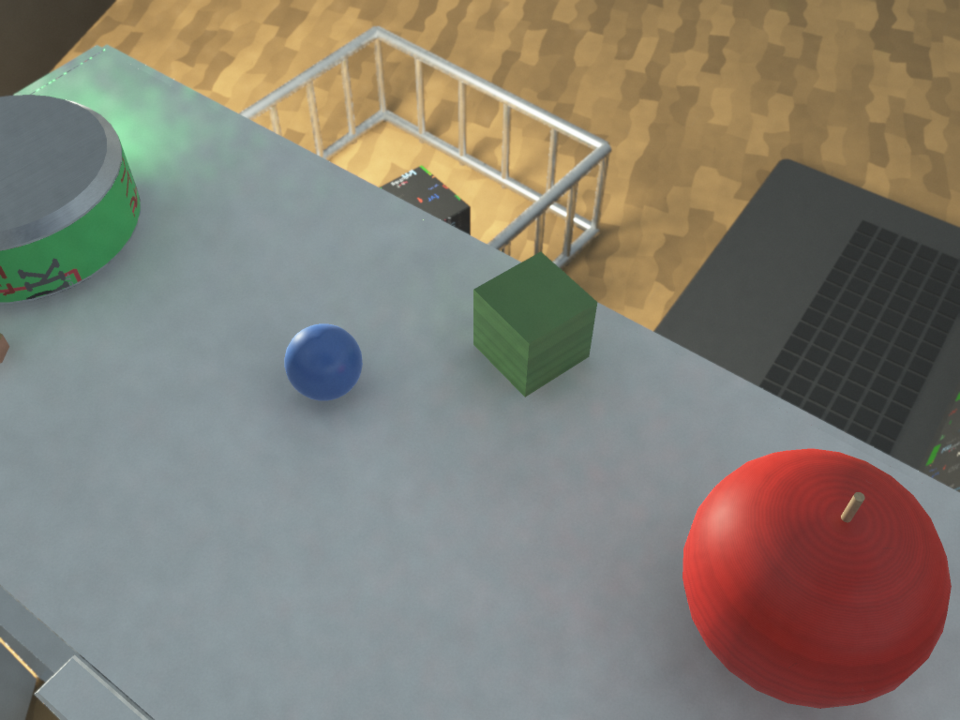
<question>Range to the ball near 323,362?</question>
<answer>about 31.3 centimetres</answer>
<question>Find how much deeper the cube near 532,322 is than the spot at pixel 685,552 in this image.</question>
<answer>about 5.2 centimetres</answer>
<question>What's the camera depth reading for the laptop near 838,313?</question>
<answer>about 84.7 centimetres</answer>
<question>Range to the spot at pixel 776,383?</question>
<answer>about 80.1 centimetres</answer>
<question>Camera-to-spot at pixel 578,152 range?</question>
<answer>about 99.6 centimetres</answer>
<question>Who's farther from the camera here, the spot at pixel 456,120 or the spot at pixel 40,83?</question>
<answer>the spot at pixel 456,120</answer>
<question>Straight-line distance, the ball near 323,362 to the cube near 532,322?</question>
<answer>about 6.9 centimetres</answer>
